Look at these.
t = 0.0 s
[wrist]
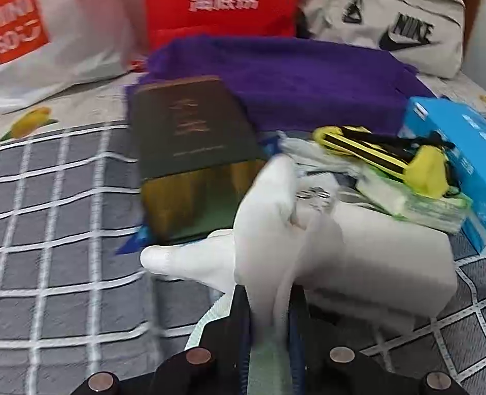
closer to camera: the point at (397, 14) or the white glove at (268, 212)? The white glove at (268, 212)
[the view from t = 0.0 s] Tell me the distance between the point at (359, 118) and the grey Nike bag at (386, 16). 27.3 cm
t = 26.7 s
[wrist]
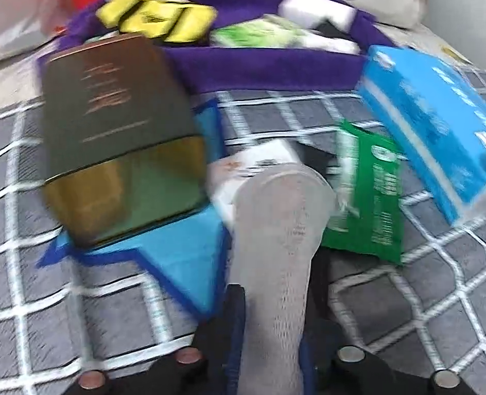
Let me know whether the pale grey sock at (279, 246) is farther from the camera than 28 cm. Nope
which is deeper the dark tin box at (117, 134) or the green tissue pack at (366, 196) The green tissue pack
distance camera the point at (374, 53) 23.7 cm
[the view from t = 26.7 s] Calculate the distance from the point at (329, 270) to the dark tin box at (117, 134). 12.6 cm
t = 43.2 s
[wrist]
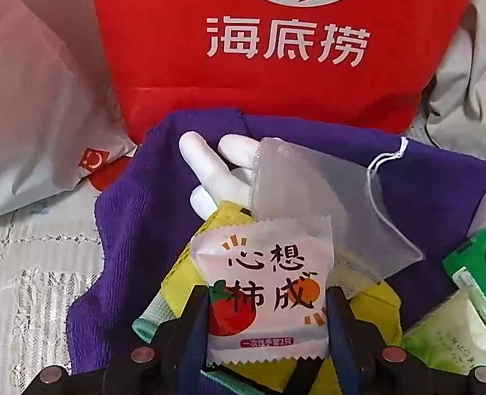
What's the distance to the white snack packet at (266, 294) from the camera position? 11.1 cm
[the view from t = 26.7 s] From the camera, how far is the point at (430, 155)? 20.0 cm
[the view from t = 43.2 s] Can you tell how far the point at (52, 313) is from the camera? 15.7 cm
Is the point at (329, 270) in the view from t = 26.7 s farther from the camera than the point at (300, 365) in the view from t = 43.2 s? Yep
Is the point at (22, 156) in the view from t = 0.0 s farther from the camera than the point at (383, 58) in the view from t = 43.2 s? Yep
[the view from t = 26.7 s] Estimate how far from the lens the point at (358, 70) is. 25.6 cm
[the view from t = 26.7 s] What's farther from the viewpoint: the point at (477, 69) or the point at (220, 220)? The point at (477, 69)
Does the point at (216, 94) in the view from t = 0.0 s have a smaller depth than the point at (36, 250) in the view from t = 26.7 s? Nope
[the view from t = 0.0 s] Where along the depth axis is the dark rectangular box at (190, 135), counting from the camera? 19.3 cm
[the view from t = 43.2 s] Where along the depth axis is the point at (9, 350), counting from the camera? 13.8 cm
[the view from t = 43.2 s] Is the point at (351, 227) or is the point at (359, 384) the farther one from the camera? The point at (351, 227)
